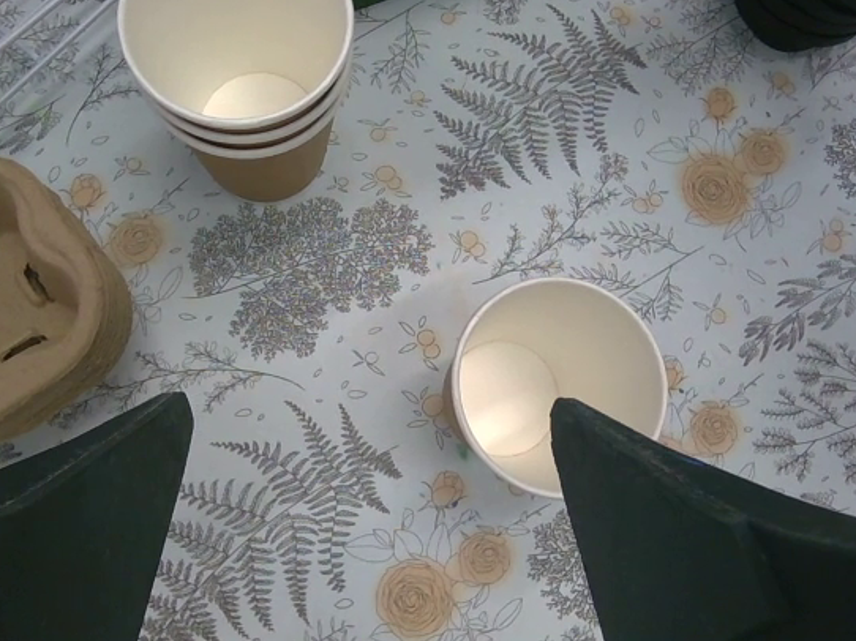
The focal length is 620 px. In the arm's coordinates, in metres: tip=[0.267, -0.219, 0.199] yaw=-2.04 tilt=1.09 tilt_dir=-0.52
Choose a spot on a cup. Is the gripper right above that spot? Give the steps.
Cup: pixel (550, 340)
Spot straight below the gripper: (336, 444)
Offset right in the image ≈ 0.104 m
Offset up in the image ≈ 0.051 m
Image right, in the arm's axes = (cos(yaw), sin(yaw)) = (cos(-2.04), sin(-2.04)) = (-0.452, -0.892)
Image up, in the arm's axes = (-sin(yaw), cos(yaw)) = (0.892, -0.452)
Move = offset right · image right + offset up · image up = 0.104 · (-0.452, -0.892) + 0.051 · (0.892, -0.452) = (-0.002, -0.116) m
Target = tip + move = (0.267, -0.219) + (-0.002, -0.116) = (0.265, -0.335) m
Distance to move = √((-0.002)² + (-0.116)²) = 0.116 m
Lined up (within 0.02 m)? 0.116 ≥ 0.02, so no
